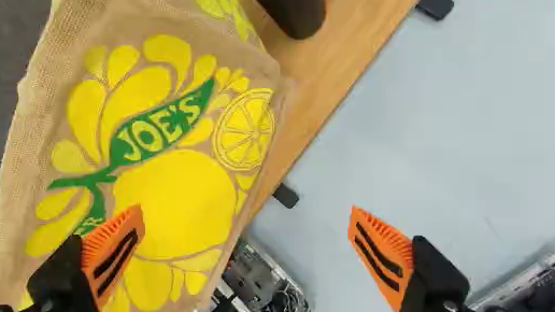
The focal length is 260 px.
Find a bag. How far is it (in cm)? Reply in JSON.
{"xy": [151, 97], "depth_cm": 25.5}
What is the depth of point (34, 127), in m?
0.21
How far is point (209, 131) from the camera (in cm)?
32.9
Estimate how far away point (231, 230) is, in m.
0.42
